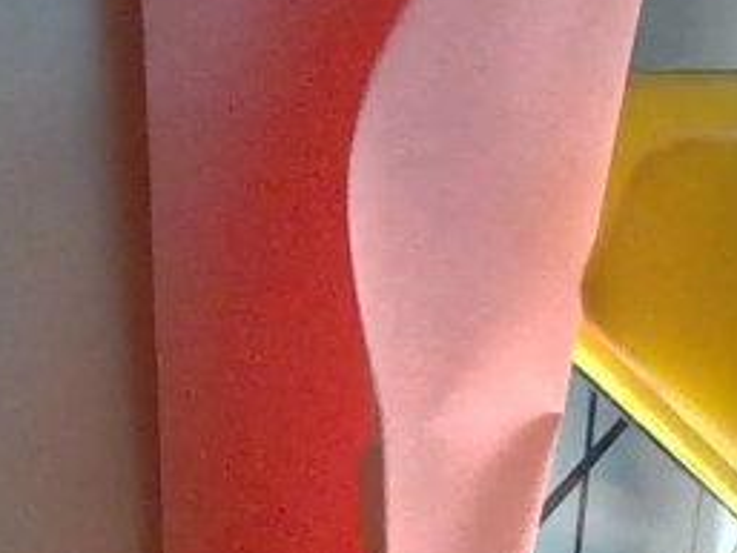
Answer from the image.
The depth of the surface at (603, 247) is 8.4 cm.
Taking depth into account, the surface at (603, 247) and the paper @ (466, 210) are 2.0 cm apart.
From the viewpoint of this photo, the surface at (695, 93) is 12.1 cm away.
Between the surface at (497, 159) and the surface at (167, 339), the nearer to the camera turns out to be the surface at (167, 339).
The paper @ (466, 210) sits 10.2 cm from the camera.
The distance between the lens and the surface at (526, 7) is 10.3 cm.
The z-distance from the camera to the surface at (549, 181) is 10.8 cm.
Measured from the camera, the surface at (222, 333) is 8.5 cm away.
